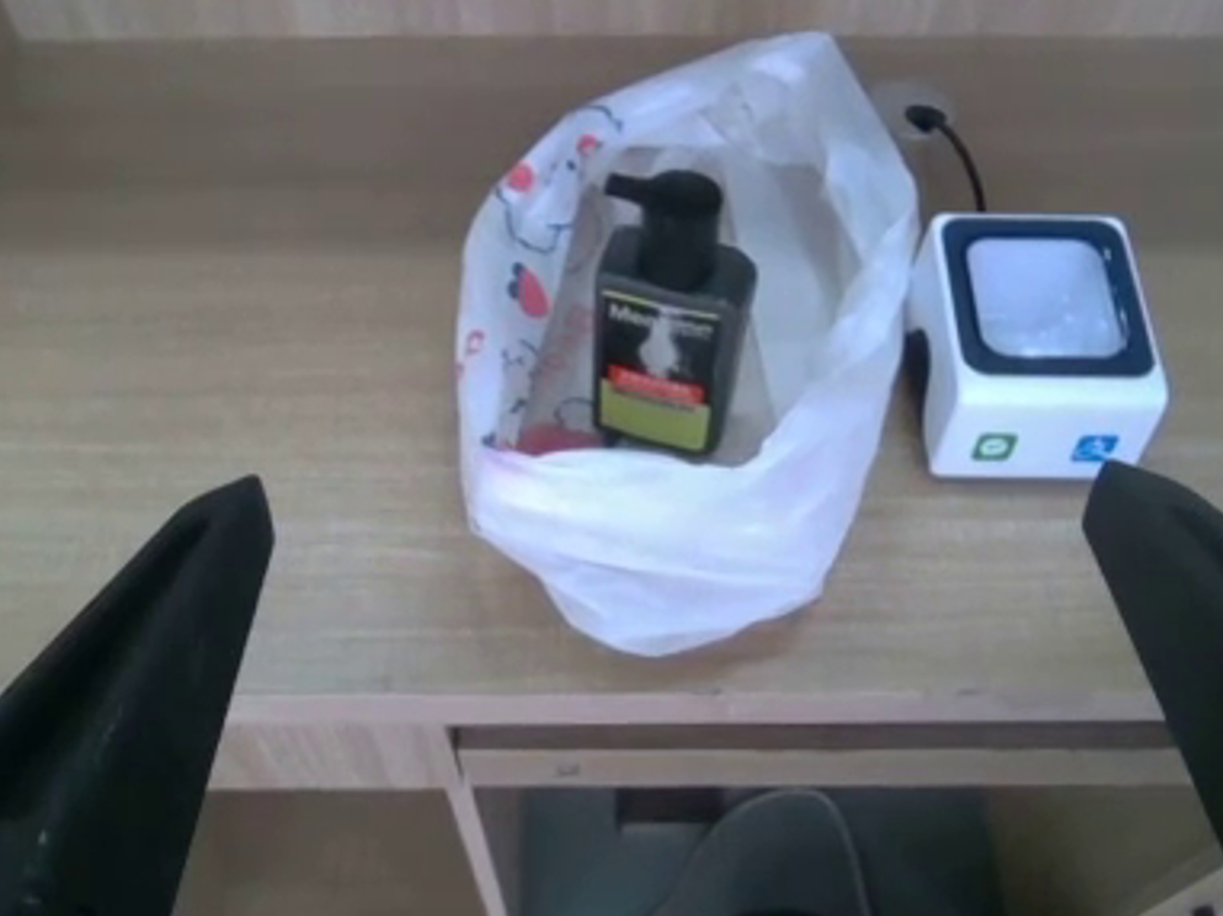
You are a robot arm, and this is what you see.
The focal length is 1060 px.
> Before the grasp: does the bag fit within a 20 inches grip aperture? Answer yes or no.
yes
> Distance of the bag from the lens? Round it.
15 inches
